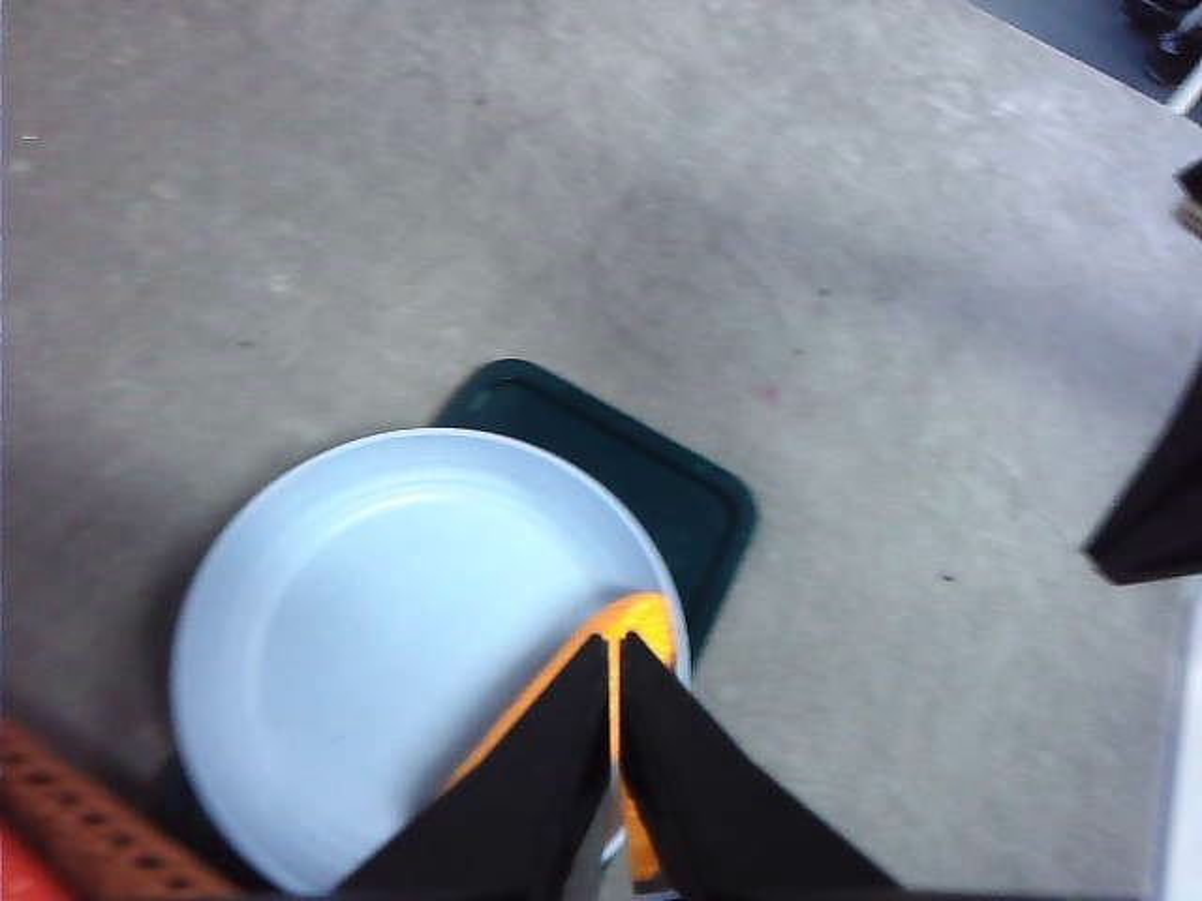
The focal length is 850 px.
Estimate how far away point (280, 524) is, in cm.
36.5
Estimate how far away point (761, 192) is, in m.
0.558
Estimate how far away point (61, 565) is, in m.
0.361
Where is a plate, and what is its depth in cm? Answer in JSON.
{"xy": [382, 599], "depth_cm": 37.9}
